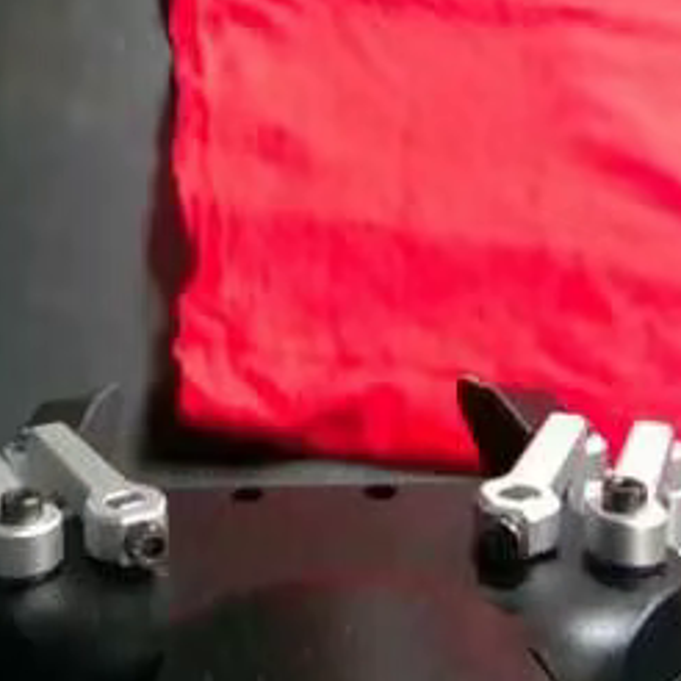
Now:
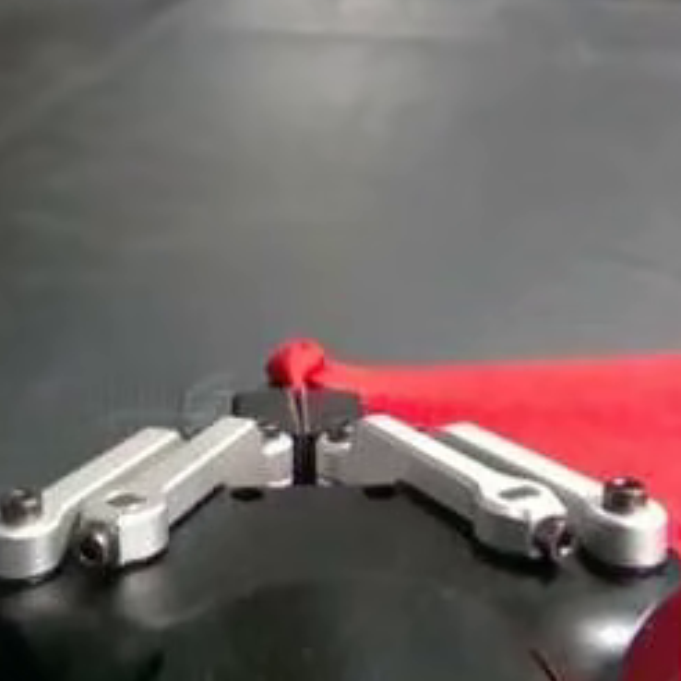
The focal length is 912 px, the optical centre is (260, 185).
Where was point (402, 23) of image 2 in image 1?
out of view
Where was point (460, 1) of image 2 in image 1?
out of view
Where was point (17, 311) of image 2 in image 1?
out of view
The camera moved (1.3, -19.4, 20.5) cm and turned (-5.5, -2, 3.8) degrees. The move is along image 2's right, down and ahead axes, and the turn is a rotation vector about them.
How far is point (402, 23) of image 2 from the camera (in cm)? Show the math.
In image 1: out of view, so can't triangulate
Estimated depth ≈ 38.2 cm
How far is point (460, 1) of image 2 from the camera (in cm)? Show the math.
In image 1: out of view, so can't triangulate
Estimated depth ≈ 40.1 cm
